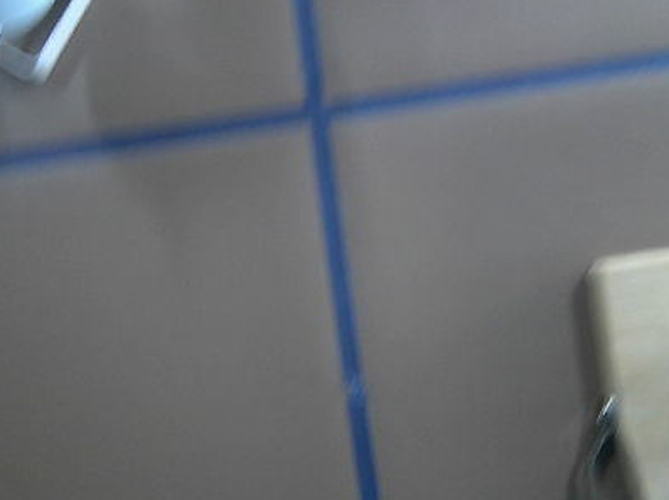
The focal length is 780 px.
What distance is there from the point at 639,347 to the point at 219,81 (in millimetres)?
240

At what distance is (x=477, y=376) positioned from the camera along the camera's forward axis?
385mm

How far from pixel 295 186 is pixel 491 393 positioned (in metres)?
0.140

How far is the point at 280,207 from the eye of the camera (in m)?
0.388

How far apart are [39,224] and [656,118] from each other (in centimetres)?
30.9

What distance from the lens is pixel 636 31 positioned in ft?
1.279

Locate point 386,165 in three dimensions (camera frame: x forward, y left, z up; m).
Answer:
(0.389, -0.026, 0.042)

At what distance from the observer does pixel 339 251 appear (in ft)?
1.271

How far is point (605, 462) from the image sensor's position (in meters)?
0.383

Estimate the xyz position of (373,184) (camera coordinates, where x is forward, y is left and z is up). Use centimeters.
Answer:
(38.8, -1.9, 3.3)

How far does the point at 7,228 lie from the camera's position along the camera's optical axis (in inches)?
15.27

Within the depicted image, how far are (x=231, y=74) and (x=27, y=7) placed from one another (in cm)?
11.3

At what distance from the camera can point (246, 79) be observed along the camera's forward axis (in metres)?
0.390

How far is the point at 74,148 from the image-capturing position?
0.389m

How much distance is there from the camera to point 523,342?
38.6 centimetres

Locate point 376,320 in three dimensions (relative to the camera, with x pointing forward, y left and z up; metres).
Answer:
(0.386, -0.021, -0.035)

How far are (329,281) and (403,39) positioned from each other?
12.6 centimetres

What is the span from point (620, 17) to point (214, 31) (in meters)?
0.201
